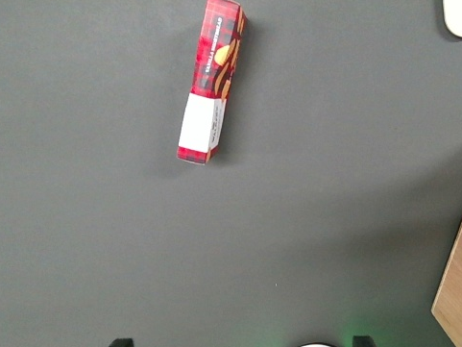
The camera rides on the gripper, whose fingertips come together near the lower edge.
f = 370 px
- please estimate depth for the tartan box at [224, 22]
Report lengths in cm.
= 47
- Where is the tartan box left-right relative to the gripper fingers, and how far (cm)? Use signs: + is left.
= 4
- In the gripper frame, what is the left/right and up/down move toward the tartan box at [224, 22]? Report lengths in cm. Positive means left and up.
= [4, 25]
